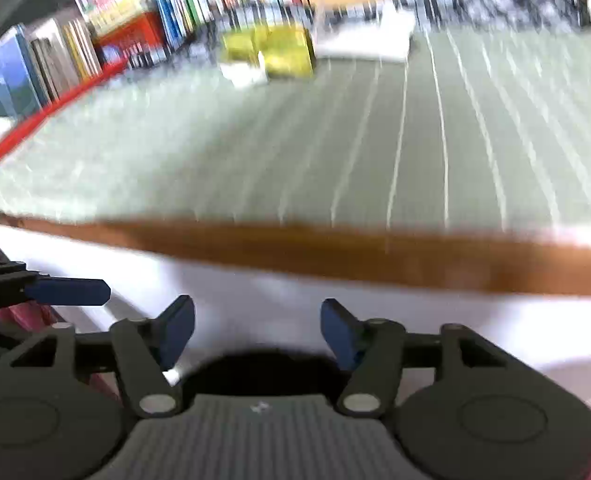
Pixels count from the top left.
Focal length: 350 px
In this image, the depth of pixel [140, 420] is roughly 5.1 cm.
In camera coordinates, pixel [274, 257] has a depth of 21.2 cm.
Straight-line distance, pixel [383, 361] to pixel [274, 257]: 14.3 cm.
Pixel [173, 97] is more remote from the camera than pixel [507, 242] by 26.8 cm.
Between pixel [277, 129] and pixel [421, 179], the one that comes first in depth is pixel [421, 179].
The z-distance from the camera to pixel [383, 361] is 7.4 cm.
